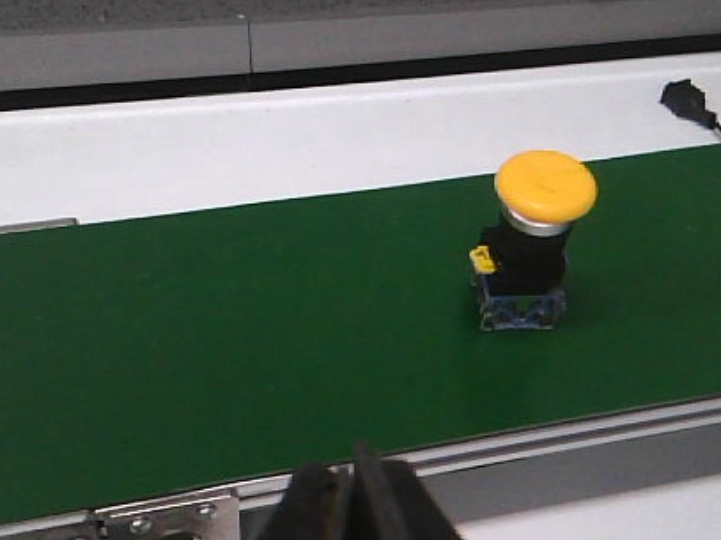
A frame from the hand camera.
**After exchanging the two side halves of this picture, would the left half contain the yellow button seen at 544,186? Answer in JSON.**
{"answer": "yes"}

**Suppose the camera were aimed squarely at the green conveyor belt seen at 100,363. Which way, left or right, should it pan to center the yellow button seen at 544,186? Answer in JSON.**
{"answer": "right"}

